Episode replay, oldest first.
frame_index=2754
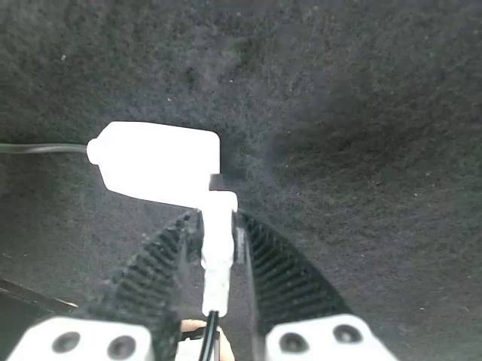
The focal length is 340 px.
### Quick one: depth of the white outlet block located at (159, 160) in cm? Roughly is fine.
14 cm

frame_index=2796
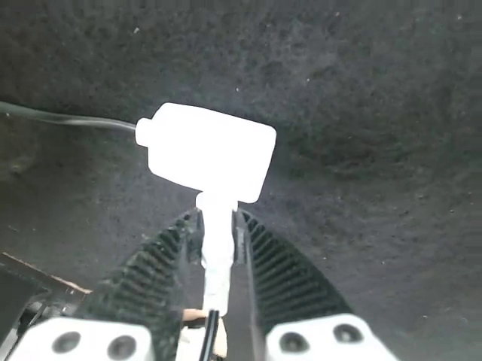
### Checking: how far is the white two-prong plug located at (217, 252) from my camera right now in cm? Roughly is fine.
12 cm

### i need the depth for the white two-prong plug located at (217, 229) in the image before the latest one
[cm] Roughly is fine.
12 cm

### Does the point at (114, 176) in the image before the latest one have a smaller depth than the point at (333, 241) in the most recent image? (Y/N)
Y

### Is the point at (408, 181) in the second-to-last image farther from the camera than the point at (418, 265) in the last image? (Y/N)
N

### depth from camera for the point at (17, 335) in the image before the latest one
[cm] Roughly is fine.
24 cm

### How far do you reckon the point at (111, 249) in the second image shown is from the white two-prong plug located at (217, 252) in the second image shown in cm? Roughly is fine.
12 cm

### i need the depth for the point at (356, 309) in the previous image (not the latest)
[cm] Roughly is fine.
21 cm

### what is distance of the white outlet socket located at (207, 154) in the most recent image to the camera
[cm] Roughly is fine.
13 cm

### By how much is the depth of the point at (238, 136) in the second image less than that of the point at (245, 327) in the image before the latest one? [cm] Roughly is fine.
12 cm

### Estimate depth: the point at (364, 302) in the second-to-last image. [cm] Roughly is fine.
21 cm

